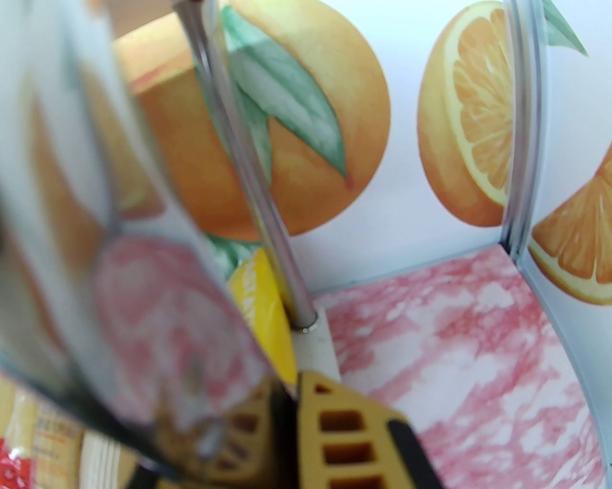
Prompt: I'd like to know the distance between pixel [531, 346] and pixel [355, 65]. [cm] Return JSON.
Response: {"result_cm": 33.5}

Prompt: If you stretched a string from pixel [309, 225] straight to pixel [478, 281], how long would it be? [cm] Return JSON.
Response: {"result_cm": 21.9}

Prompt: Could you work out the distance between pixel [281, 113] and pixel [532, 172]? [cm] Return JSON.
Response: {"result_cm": 29.9}

